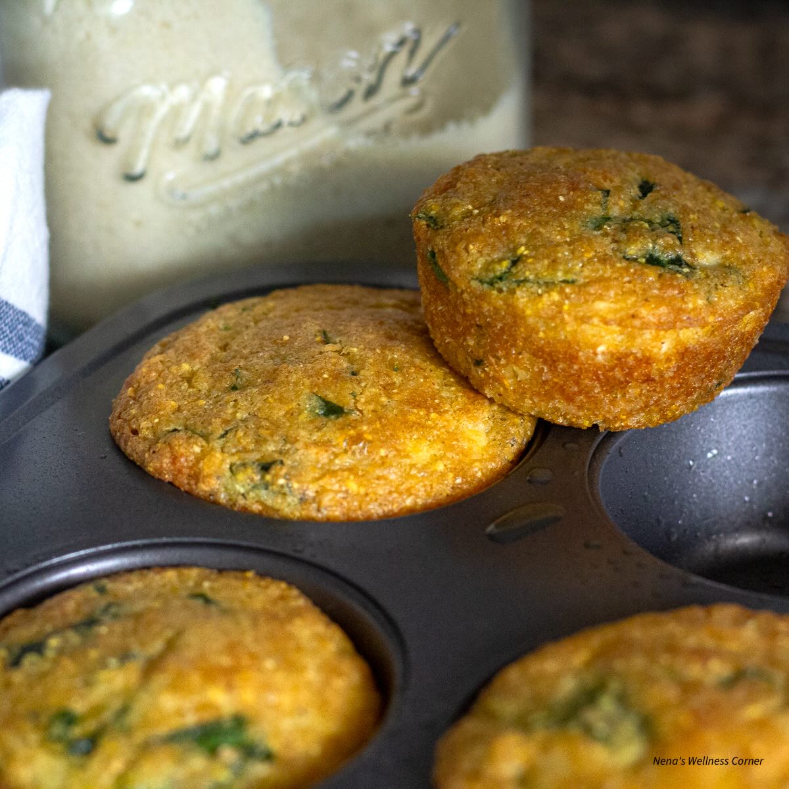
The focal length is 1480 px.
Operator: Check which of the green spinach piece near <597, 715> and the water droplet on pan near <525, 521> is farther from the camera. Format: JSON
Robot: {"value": "water droplet on pan"}
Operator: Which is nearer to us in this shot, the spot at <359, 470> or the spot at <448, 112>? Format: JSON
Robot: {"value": "spot at <359, 470>"}
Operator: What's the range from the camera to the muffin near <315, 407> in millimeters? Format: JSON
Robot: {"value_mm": 255}
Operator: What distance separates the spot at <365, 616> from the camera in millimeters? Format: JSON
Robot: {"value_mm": 224}
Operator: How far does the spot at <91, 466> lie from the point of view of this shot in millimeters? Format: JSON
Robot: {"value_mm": 256}
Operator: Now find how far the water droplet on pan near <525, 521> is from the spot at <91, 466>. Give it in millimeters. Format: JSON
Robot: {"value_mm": 76}
